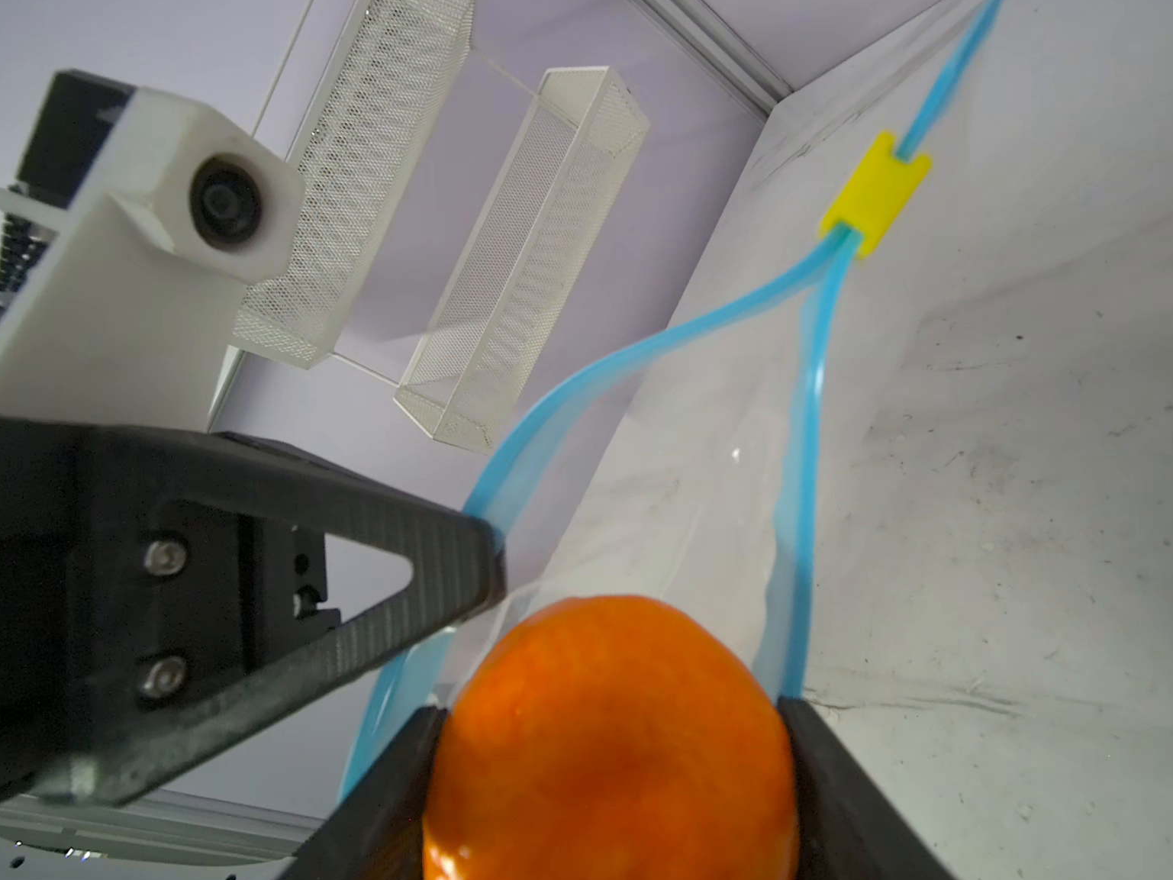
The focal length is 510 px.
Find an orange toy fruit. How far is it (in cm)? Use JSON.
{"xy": [613, 784], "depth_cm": 7.2}
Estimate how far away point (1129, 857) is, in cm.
14.2
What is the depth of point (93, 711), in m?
0.094
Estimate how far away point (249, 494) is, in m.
0.100
